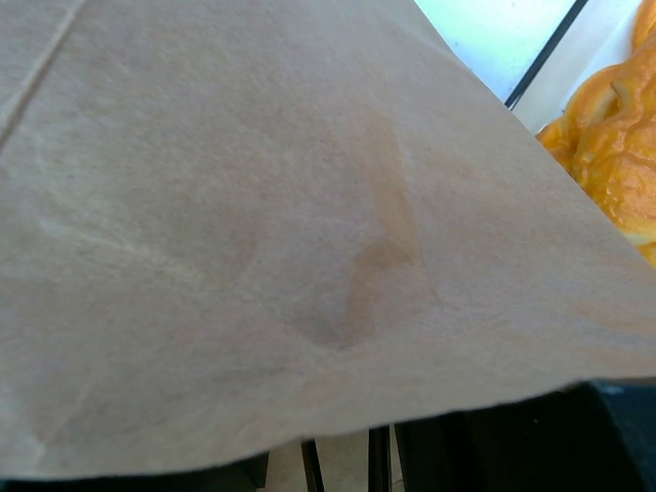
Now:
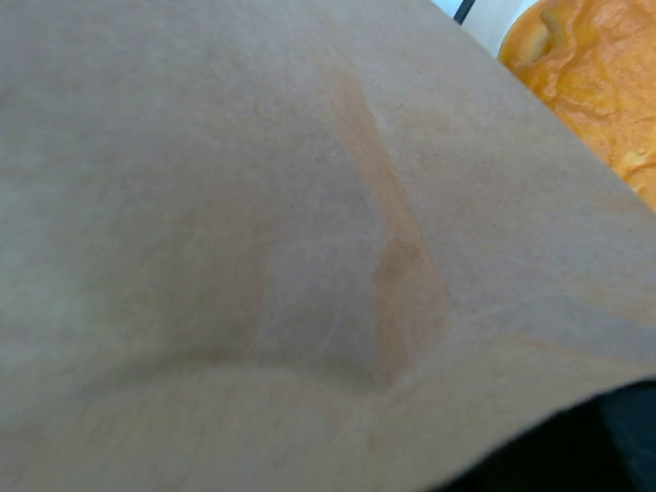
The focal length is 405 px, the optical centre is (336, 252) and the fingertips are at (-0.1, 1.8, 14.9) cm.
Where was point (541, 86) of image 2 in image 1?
[610, 142]
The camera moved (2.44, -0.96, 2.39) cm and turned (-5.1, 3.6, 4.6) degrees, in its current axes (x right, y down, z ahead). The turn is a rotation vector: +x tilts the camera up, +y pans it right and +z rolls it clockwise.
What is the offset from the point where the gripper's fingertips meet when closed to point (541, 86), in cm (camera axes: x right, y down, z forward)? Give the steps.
Match in image 1: (610, 142)
Lens distortion: small
Without the rotation = (610, 142) rotated by (5.1, -3.6, -4.6) degrees = (571, 87)
Shift in x = 571 − 541 = 30 px
Pixels from centre = 571 − 336 = 235 px
Depth = (focal length × move right − pixels from centre × move ahead) / shift = (405 × 2.44 − 235 × 2.39) / 30 = (988.2 − 561.65) / 30 = 426.55 / 30 = 14.2 cm
Right of the camera = (x − centre x) × depth / focal length = (541 − 336) × 14.2 / 405 = 7.2 cm
Down from the camera = (y − centre y) × depth / focal length = (86 − 252) × 14.2 / 405 = -5.8 cm
Offset = (right, down, depth) − fingertips = (7.2, -5.8, 14.2) − (-0.1, 1.8, 14.9) = (7.3, -7.6, -0.7) cm
If I closed now, would that point be between the fingertips? no
